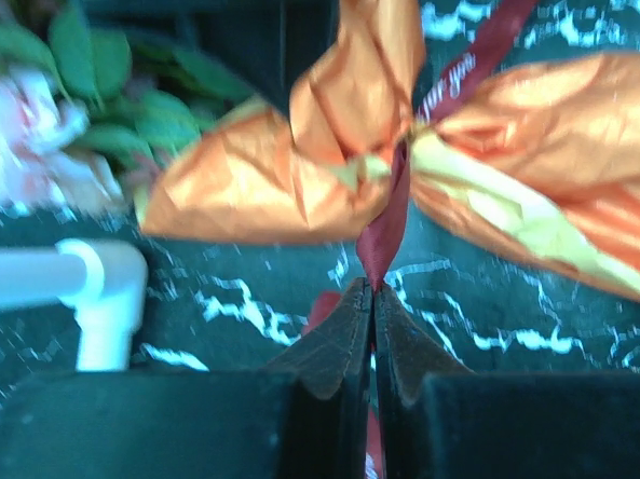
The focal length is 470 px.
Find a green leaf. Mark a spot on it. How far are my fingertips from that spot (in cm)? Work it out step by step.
Where the fingertips would meet: at (371, 291), depth ≈ 14.9 cm
Green leaf: at (166, 123), depth ≈ 24.8 cm
Forward = object depth - fingertip depth = 24.8 - 14.9 = 9.9 cm
Right of the fingertips ≈ -11.1 cm
Down from the fingertips ≈ -7.7 cm
Straight-line distance = sqrt(forward^2 + right^2 + down^2) = sqrt(9.9^2 + (-11.1)^2 + (-7.7)^2) = 16.7 cm
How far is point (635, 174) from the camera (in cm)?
21.1
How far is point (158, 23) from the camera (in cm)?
18.2
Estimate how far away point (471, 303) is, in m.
0.260
